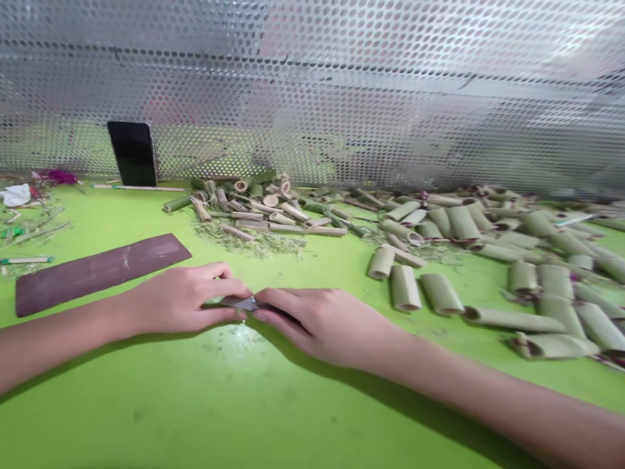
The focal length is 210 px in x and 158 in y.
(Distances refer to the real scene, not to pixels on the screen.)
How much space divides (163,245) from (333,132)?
1.615 feet

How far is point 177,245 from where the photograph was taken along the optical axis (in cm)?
27.4

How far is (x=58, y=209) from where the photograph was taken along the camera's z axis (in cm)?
21.5

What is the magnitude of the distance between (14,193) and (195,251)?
36.5 cm

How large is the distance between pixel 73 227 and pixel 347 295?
0.410 m

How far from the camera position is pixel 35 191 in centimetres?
20.6

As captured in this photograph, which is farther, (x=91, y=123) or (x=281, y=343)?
(x=91, y=123)

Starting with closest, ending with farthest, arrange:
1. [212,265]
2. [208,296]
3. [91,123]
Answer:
1. [208,296]
2. [212,265]
3. [91,123]

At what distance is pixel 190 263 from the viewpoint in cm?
25.9

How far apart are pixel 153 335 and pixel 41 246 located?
241mm

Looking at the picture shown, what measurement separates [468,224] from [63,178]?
0.782 meters

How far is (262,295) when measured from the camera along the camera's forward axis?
0.761ft

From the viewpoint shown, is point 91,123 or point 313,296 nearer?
point 313,296

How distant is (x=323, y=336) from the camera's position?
21.2 cm

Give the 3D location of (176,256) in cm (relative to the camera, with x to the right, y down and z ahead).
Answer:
(-18.7, 4.5, 25.7)

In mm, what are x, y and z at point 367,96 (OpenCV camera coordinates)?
(89, -348, 481)

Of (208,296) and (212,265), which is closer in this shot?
(208,296)

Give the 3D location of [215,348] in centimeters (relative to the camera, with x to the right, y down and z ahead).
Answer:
(-9.3, 15.9, 19.9)

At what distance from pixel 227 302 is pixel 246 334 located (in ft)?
0.160

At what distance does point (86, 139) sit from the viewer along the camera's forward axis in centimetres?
39.6

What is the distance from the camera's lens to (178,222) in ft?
1.031

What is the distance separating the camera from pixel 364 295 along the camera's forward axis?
352 mm

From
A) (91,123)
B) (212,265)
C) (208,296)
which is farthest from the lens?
(91,123)
